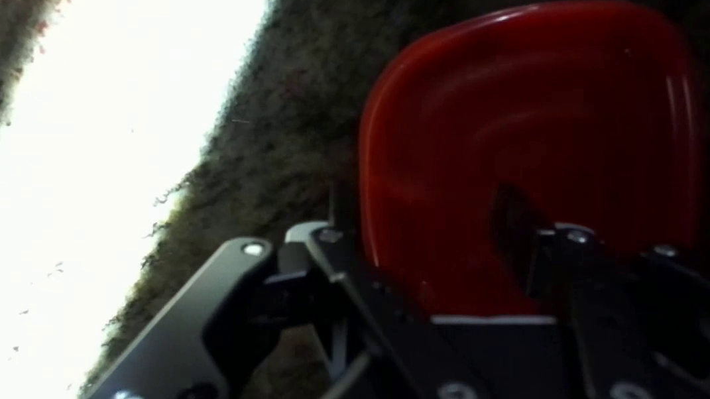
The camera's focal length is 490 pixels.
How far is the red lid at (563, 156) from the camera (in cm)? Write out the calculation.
Physical size ≈ 14.7 cm
Edges: (361, 164), (698, 152)
Size in the image = √((698 − 361)² + (164 − 152)²) = 337 px
Depth = focal length × physical size / size in the image = 490 × 14.7 / 337 = 21.4 cm
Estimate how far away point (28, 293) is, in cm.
20.8
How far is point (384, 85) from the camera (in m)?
0.189
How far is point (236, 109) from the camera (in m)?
0.200
